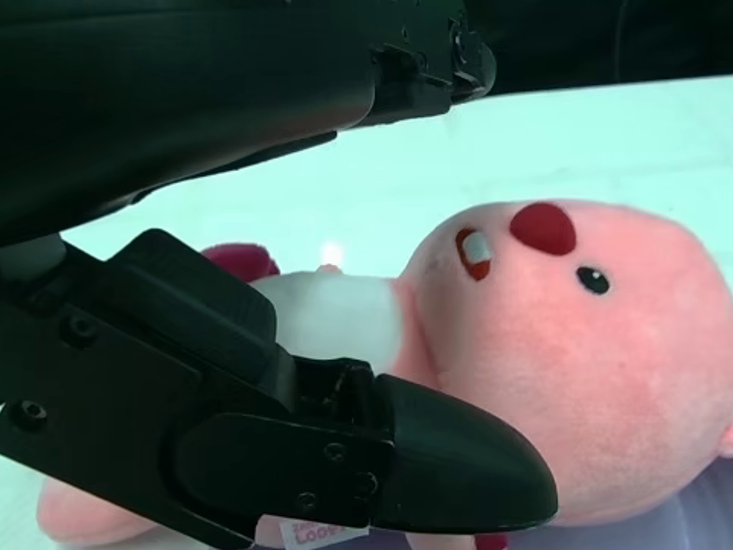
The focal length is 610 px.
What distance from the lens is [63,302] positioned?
84 millimetres

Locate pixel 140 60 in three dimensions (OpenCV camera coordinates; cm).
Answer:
(-2.3, -2.2, 6.3)

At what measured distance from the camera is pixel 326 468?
0.10m

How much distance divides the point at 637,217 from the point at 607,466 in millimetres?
80

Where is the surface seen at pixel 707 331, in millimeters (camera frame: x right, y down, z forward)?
(97, 16, 168)

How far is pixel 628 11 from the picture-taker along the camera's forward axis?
69.7 centimetres

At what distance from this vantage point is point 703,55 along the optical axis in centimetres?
72.7

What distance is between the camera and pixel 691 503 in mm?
219

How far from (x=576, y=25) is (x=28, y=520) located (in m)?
0.72

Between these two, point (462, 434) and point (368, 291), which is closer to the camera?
point (462, 434)

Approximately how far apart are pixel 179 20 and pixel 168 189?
14.46 inches

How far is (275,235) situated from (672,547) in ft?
0.84

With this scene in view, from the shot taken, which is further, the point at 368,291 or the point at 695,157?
the point at 695,157

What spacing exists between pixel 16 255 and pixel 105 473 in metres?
0.03

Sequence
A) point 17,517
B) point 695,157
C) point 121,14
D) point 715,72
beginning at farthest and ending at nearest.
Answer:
1. point 715,72
2. point 695,157
3. point 17,517
4. point 121,14

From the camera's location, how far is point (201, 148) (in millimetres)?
71

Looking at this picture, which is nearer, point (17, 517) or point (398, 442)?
point (398, 442)

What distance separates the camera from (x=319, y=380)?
0.11 meters

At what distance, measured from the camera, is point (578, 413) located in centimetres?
15.3

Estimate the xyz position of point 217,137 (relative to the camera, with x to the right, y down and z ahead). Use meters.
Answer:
(-0.017, -0.016, 0.071)

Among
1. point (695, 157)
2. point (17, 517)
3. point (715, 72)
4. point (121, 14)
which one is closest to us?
point (121, 14)

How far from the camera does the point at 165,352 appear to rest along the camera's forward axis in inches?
3.45

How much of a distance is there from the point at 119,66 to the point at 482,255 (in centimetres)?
13.0
